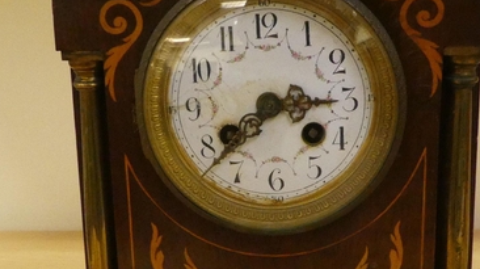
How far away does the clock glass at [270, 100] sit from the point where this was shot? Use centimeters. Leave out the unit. 56
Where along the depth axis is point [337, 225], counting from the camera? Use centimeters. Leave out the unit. 57
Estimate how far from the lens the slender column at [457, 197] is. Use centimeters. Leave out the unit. 57
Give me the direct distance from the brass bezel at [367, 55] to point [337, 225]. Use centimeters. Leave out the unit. 9
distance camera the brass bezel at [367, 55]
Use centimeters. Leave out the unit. 55
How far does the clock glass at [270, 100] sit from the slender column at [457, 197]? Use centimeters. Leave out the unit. 11
